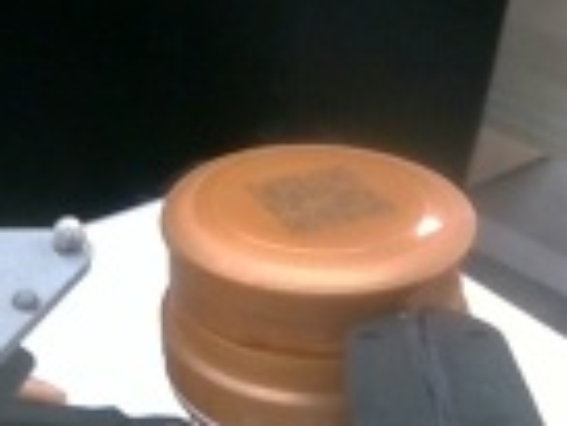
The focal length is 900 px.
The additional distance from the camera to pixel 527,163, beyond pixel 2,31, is 118.0 centimetres.
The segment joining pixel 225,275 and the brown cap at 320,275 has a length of 1.4 centimetres.
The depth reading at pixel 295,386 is 12.6 centimetres.
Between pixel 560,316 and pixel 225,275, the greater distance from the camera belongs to pixel 560,316.
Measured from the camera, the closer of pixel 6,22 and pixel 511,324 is pixel 511,324.
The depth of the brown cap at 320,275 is 12.0 centimetres.
